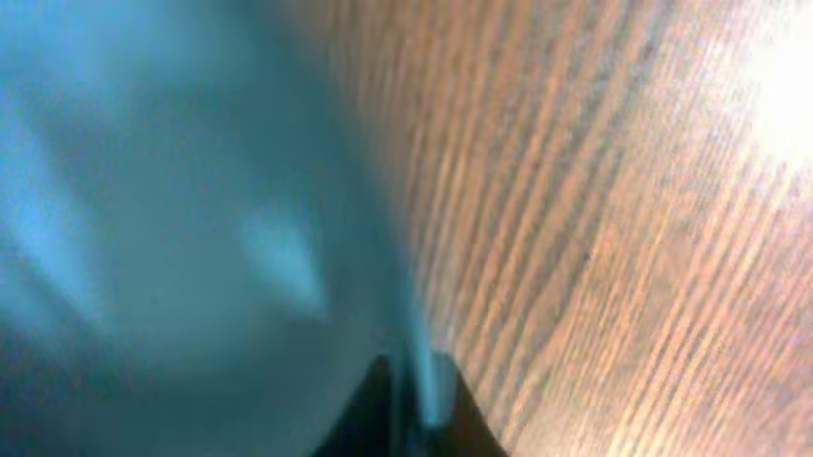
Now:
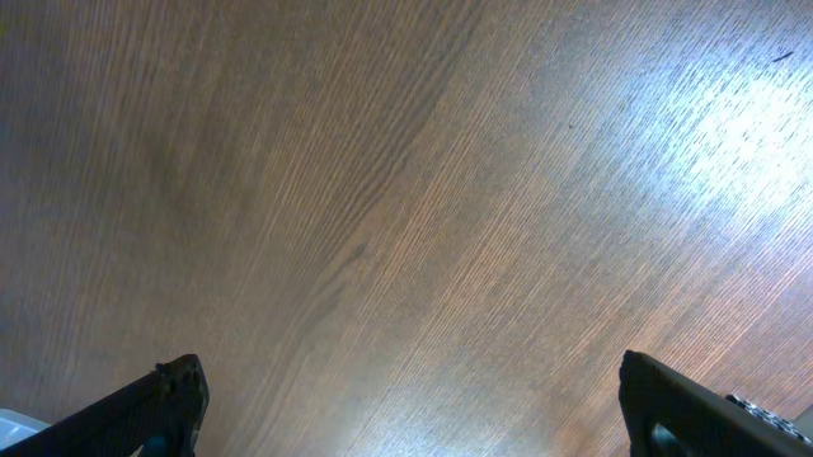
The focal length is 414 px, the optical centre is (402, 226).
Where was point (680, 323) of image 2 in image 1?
out of view
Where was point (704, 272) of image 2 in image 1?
out of view
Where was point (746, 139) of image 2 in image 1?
out of view
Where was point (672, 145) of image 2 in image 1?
out of view
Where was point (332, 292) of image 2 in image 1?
out of view
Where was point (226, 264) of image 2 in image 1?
out of view
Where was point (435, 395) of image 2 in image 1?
out of view
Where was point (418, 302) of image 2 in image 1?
out of view
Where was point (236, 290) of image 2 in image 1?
out of view
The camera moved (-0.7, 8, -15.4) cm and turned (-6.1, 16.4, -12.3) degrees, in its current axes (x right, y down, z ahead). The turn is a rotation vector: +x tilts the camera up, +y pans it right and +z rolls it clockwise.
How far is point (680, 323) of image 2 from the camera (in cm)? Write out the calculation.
Same point in image 1: out of view, so can't triangulate
Depth ≈ 31.1 cm
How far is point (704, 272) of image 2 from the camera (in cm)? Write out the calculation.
Same point in image 1: out of view, so can't triangulate
Depth ≈ 29.6 cm
